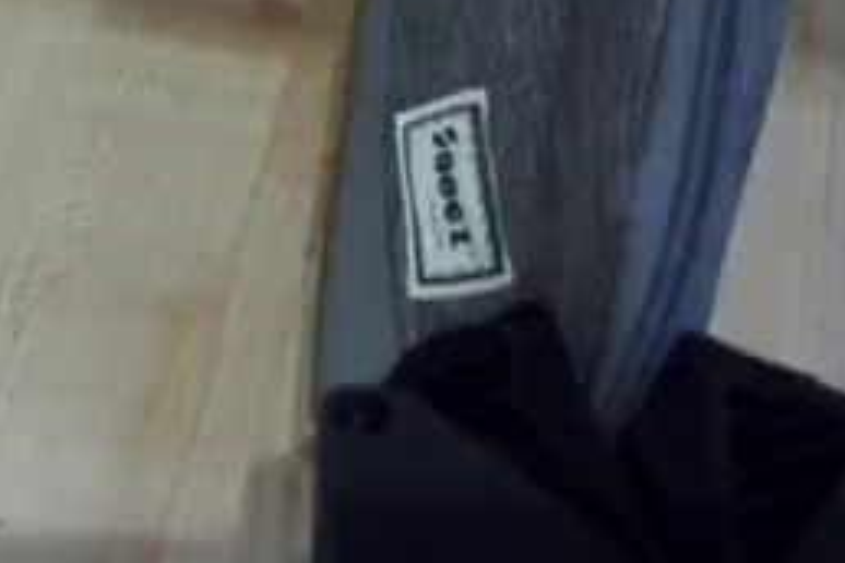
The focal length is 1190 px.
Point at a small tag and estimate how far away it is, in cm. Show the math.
Location: (456, 260)
Endpoints: (433, 101), (462, 296)
Span in pixels = sqrt((462 - 433)**2 + (296 - 101)**2) = 197 px
True span ~ 3.6 cm
Depth = focal length * true span / span in pixels = 1190 * 3.6 / 197 = 21.7 cm
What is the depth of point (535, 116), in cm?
20.2
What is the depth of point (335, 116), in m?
0.272
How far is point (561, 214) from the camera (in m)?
0.196
